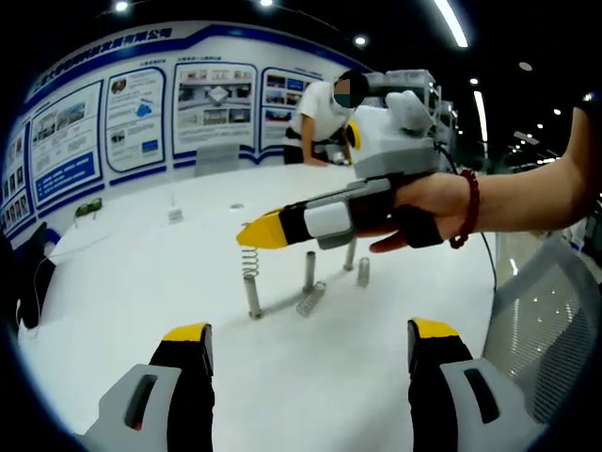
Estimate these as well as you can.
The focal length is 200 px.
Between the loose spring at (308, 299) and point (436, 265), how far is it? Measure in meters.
0.252 m
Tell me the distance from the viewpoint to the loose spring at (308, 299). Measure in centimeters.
23.1 cm
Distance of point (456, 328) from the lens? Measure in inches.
7.1 in
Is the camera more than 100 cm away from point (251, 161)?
yes
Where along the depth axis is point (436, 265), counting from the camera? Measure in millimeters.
307 mm
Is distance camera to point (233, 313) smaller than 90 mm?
no
